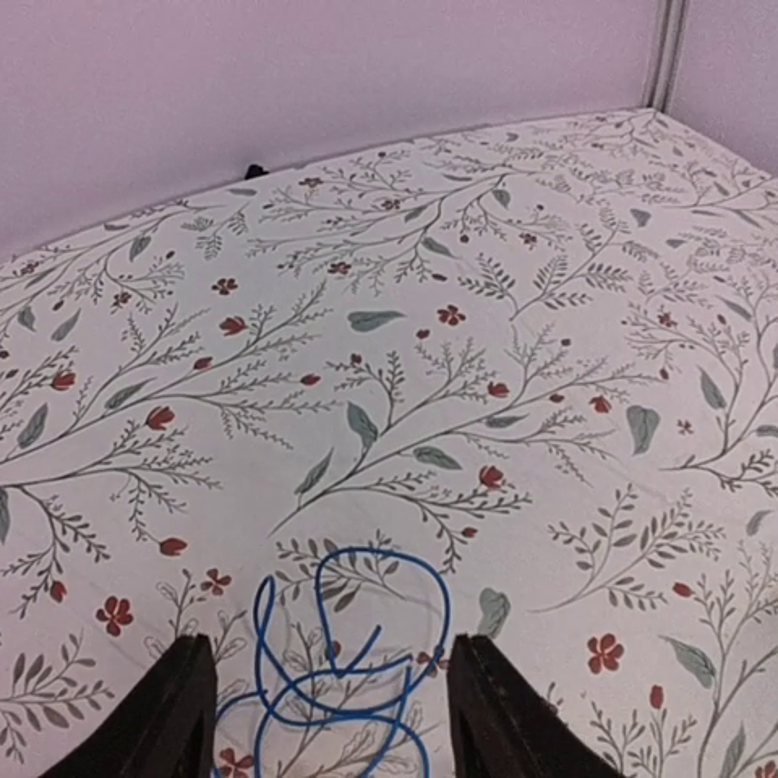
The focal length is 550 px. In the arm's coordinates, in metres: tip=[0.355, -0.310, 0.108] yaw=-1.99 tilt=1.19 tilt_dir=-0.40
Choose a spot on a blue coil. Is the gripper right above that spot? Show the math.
Blue coil: pixel (352, 641)
Spot straight below the gripper: (342, 729)
Offset right in the image: about 0.004 m
Offset up in the image: about 0.035 m
Image right, in the arm's axes = (cos(yaw), sin(yaw)) = (cos(-1.99), sin(-1.99)) = (-0.407, -0.913)
Image up, in the arm's axes = (-sin(yaw), cos(yaw)) = (0.913, -0.407)
Move = offset right * image right + offset up * image up = 0.004 * (-0.407, -0.913) + 0.035 * (0.913, -0.407) = (0.030, -0.018) m
Goal = tip + move = (0.355, -0.310) + (0.030, -0.018) = (0.385, -0.328) m
Length of the move = sqrt(0.030^2 + (-0.018)^2) = 0.035 m
Lined up (within 0.02 m)? 0.035 >= 0.02, so no
